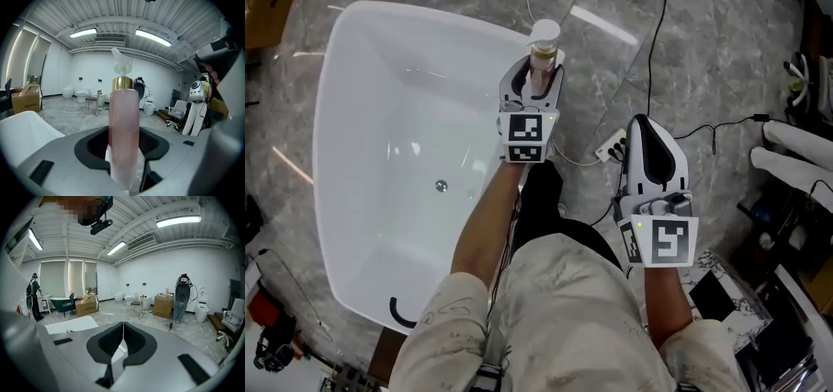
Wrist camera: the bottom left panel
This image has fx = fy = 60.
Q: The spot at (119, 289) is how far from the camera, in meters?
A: 4.527 meters
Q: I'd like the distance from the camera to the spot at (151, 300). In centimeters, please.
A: 260.7 centimeters
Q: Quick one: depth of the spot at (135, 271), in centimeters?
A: 317.6 centimeters
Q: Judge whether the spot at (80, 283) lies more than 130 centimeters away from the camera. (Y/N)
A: Y
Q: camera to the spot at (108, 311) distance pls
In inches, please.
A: 91.7 inches
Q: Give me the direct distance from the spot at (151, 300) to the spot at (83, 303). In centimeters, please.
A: 288.2 centimeters
